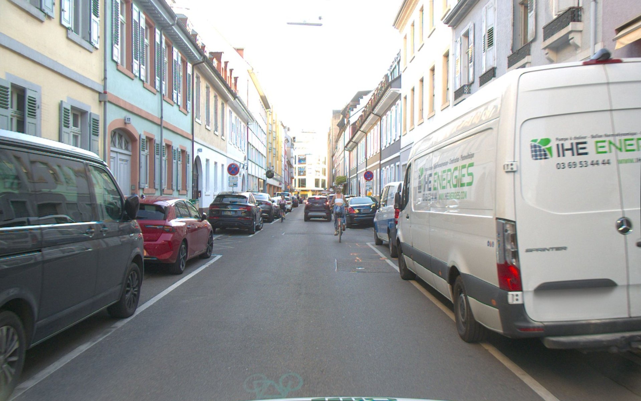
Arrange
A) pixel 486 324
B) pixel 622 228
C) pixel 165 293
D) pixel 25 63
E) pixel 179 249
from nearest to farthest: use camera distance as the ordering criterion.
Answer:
pixel 622 228, pixel 486 324, pixel 165 293, pixel 179 249, pixel 25 63

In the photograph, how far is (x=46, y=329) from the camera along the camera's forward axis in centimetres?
469

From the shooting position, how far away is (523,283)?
4.43m

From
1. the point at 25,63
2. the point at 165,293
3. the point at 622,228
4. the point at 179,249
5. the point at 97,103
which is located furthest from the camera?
the point at 97,103

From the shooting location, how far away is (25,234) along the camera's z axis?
13.3 ft

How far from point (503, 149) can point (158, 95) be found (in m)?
18.2

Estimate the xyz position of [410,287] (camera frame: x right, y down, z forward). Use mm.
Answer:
(1468, 1482, 9337)

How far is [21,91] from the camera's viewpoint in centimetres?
1104

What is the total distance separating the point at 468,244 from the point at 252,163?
4835cm

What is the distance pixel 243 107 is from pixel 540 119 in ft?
125

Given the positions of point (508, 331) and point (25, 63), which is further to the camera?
point (25, 63)

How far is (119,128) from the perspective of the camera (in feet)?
53.8

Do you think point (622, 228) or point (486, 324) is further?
point (486, 324)

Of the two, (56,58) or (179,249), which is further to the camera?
(56,58)

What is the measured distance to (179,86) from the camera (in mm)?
23675

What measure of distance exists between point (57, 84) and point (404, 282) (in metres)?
8.95

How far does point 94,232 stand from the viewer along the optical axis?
216 inches

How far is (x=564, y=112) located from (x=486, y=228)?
1.18m

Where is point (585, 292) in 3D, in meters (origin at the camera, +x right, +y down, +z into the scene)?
(2.08, 0.73, 4.31)

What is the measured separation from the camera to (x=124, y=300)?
21.6 ft

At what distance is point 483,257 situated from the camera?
5.11m

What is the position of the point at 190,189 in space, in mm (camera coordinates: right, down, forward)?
(-6570, -346, 26080)

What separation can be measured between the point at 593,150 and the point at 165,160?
1953cm
